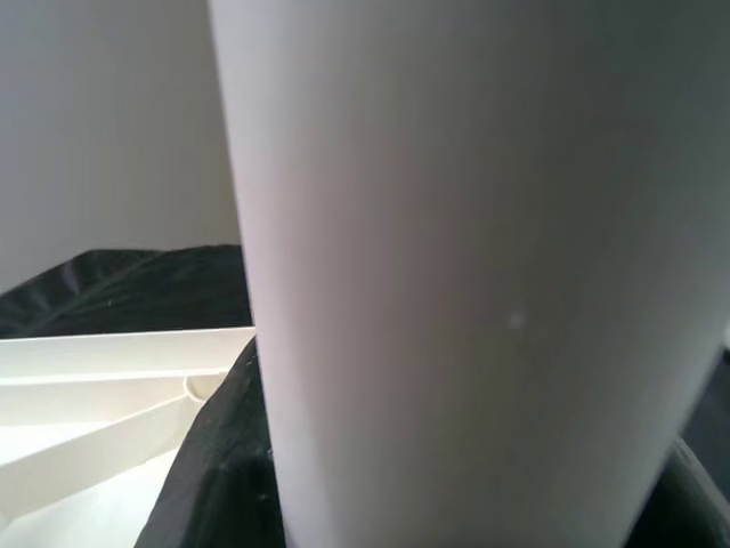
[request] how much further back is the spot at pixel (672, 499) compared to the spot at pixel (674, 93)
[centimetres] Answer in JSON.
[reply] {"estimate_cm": 2.1}
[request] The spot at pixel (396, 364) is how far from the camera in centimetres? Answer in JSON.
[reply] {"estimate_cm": 5.3}
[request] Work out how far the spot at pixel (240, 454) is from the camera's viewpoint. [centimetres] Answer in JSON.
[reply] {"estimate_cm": 6.1}
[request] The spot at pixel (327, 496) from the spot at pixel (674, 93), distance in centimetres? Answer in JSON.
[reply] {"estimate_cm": 6.0}
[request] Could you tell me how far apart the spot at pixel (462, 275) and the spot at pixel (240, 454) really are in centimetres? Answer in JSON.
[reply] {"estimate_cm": 3.9}
